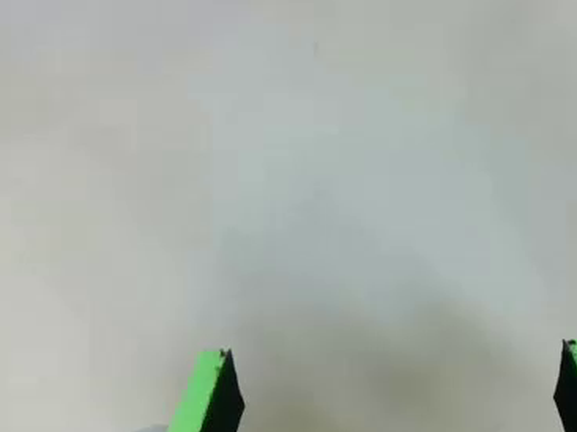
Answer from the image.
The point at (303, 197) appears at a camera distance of 24.8 cm.
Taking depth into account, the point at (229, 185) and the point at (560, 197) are 15.2 cm apart.
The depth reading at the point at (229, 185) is 24.9 cm.
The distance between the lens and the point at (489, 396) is 23.9 cm.
